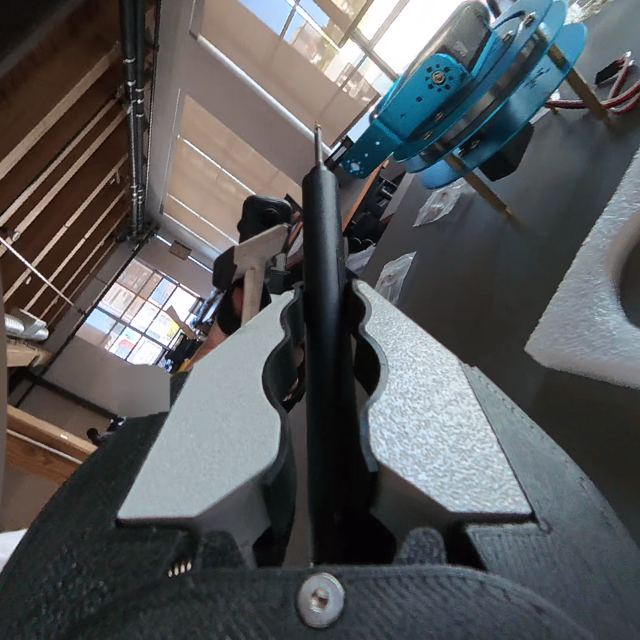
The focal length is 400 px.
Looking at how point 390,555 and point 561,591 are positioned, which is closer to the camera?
point 561,591

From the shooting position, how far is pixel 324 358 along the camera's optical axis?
5.15 inches

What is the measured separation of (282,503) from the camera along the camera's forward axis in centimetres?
7.5

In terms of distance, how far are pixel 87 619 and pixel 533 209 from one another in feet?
0.90

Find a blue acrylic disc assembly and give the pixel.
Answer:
[485, 88]

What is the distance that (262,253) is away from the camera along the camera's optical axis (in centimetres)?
25.2

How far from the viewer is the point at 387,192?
9.626 feet

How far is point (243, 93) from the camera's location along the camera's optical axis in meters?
4.59

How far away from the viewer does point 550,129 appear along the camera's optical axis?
280mm

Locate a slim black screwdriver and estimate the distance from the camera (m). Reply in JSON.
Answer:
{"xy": [323, 335], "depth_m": 0.133}

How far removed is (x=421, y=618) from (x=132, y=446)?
5.7 cm

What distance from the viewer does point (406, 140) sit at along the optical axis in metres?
0.28

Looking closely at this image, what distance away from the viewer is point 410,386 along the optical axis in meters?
0.09

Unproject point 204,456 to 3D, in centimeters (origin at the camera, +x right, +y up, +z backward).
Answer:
(-2.1, -2.5, -7.4)

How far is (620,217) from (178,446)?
0.19 metres

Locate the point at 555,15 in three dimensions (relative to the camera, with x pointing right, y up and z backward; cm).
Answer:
(12.6, 16.4, -21.2)

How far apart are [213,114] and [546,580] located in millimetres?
5776
